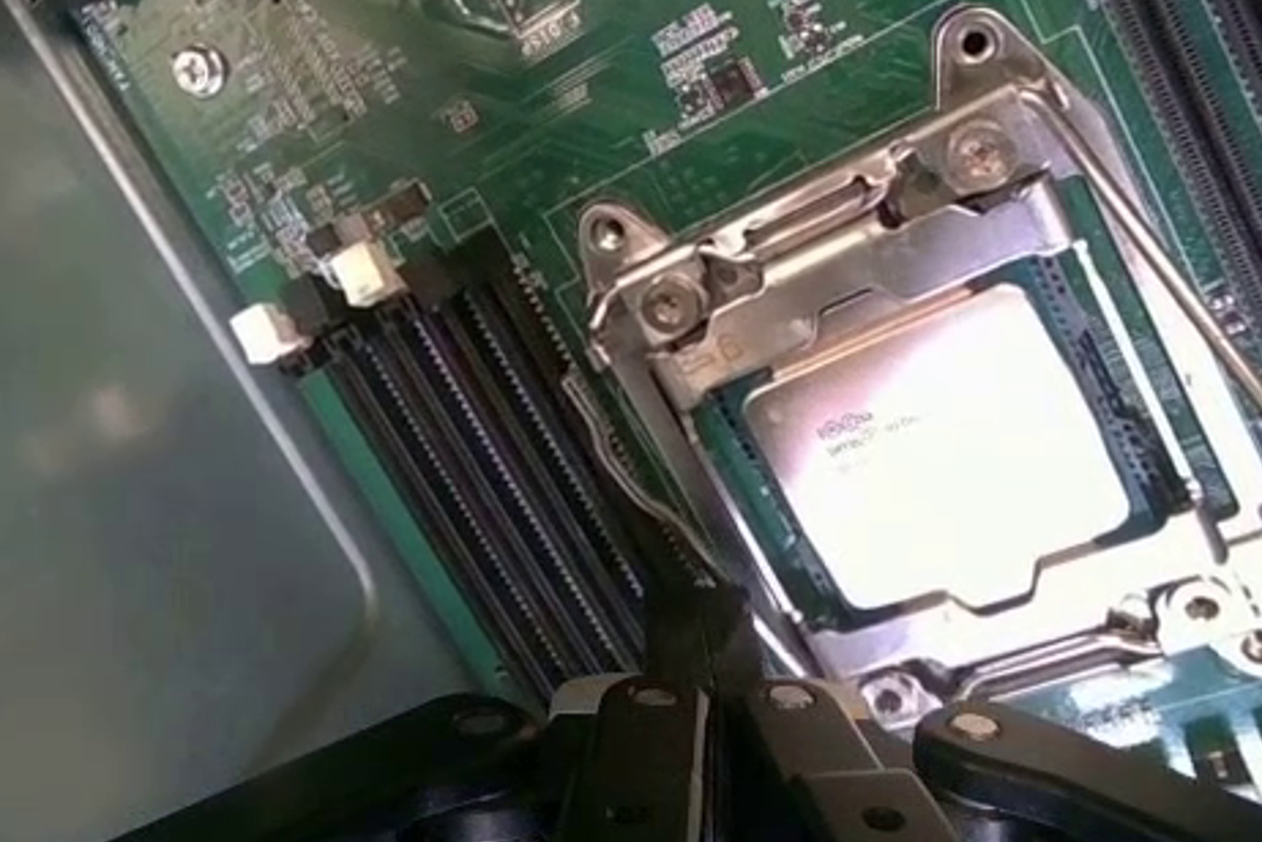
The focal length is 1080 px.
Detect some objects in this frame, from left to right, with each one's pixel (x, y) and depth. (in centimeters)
- black memory slot: [457, 537], 17.6 cm
- black memory slot: [476, 457], 17.1 cm
- black memory slot: [561, 520], 17.2 cm
- metal CPU socket: [954, 449], 14.6 cm

